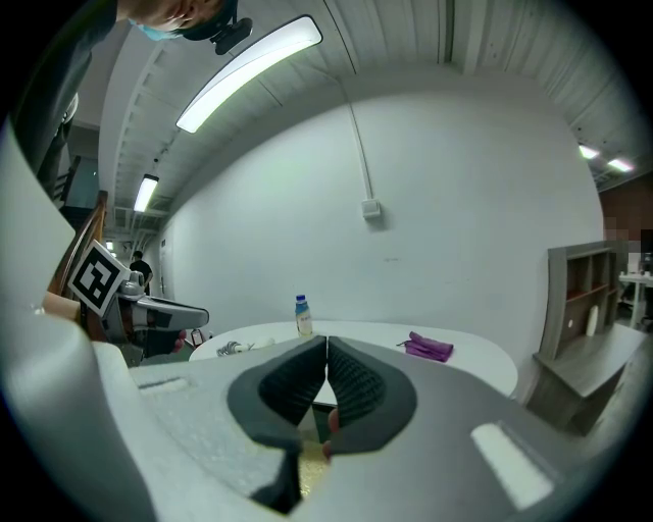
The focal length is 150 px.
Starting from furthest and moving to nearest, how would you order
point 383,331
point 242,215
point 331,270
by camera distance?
point 242,215, point 331,270, point 383,331

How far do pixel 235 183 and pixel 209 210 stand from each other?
1.576ft

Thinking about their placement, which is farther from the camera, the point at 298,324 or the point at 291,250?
the point at 291,250

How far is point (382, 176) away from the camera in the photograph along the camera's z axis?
29.23 inches

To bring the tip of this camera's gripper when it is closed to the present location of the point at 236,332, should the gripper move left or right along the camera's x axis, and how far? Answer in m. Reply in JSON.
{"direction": "left", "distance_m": 0.506}

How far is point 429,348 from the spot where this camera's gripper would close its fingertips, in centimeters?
51.7

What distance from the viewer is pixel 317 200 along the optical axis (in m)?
0.884

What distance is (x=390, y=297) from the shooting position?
2.435 feet

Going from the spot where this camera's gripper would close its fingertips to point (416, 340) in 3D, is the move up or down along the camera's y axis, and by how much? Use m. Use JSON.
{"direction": "down", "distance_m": 0.228}

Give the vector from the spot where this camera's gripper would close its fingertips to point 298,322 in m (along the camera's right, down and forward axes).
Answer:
(-0.126, 0.224, 0.547)

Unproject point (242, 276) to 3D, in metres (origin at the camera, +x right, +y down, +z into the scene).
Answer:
(-0.691, 0.130, 1.144)

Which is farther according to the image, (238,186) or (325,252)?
(238,186)

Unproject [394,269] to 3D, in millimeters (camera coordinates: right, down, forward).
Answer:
(329, 45, 734)

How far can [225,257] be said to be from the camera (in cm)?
123.4

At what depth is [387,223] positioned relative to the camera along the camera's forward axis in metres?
0.743

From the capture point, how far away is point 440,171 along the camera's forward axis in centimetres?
62.6

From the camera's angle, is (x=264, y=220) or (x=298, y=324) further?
(x=264, y=220)

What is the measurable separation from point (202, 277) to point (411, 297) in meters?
1.949

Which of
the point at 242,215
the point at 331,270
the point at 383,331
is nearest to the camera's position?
the point at 383,331

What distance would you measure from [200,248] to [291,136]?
1480 mm

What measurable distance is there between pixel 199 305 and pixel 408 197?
7.453ft

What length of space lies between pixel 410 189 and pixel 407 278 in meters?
0.456

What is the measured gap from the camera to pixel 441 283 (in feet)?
2.124

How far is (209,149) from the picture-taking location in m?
1.306

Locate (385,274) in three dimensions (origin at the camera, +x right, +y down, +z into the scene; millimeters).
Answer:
(287, 72, 752)

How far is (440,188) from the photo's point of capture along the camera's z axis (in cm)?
63.3

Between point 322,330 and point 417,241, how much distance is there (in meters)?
0.647
